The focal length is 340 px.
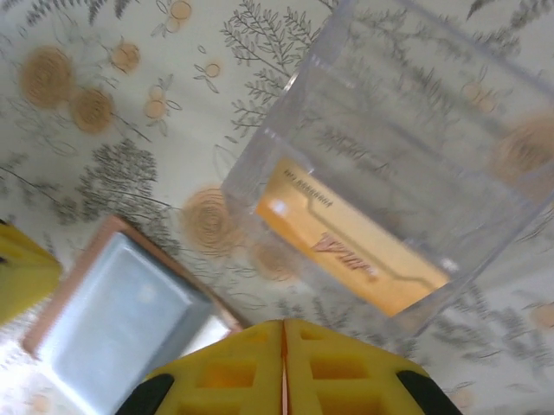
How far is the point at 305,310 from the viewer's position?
0.615 feet

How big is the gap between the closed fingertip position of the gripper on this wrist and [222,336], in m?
0.105

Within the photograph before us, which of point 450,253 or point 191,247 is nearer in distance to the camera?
point 450,253

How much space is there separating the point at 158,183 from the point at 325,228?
0.108 m

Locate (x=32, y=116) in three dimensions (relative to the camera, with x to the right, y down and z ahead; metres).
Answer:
(-0.161, -0.059, 0.218)

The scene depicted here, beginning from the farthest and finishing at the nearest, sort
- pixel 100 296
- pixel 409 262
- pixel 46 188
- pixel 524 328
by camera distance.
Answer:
pixel 46 188
pixel 100 296
pixel 524 328
pixel 409 262

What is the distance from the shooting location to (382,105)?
18.1 centimetres

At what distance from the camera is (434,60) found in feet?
0.581

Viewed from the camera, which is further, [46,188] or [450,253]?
[46,188]

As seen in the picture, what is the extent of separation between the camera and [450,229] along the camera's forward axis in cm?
17.5

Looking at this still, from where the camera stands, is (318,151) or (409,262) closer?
(409,262)

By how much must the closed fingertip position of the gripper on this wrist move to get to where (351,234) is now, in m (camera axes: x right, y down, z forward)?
(0.030, -0.024, 0.053)

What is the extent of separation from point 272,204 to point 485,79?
12.8 centimetres

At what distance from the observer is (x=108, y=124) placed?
0.685ft

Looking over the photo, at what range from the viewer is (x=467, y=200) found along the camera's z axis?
0.571ft

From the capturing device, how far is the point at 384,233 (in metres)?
0.138

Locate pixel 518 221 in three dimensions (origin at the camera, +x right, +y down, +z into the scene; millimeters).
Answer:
(121, 7, 170)

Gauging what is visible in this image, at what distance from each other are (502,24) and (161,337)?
0.246m

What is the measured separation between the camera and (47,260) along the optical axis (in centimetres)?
16.5

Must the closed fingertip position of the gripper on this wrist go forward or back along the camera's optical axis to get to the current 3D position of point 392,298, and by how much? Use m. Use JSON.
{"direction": "forward", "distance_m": 0.060}

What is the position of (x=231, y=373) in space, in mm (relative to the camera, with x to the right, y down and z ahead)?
(-10, 36, 72)

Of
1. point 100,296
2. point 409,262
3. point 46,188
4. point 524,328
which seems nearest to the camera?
point 409,262

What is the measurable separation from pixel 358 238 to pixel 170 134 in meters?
0.128

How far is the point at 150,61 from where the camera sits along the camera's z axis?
0.670 feet

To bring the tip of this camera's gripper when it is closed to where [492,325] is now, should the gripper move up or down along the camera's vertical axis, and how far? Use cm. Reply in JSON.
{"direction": "down", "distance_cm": 2.5}

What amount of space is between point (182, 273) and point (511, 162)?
0.618ft
